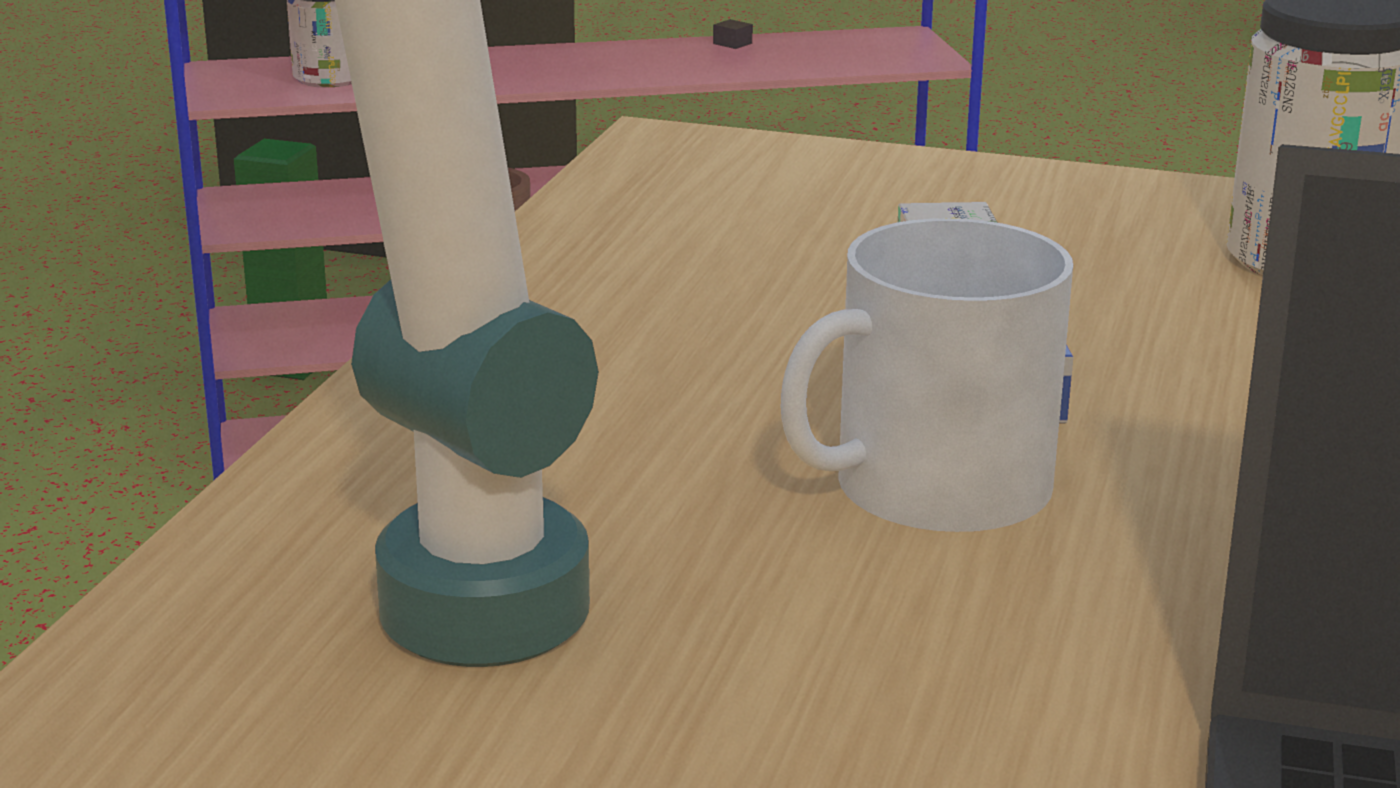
Which is closer: the mug located at column 943, row 374, the point at column 452, row 89?
The point at column 452, row 89.
What is the distance between the camera and the point at column 366, row 428 (centimetres)?
About 90.5 cm.
The point at column 874, row 326 is less than 200 cm from camera, true?
Yes.
What's the z-distance of the point at column 711, row 334 from the camera (centimetres)?
About 100.1 cm.
Can you estimate how far the point at column 874, row 326 is from the mug located at column 943, row 374 (centimetres)?
About 3.3 cm.
How far is the point at column 1286, row 586 from where the picture was taken (centimetres)?
About 67.9 cm.
Let me know the depth of the point at column 1226, row 140. (Unit: centimetres)
About 332.4 cm.
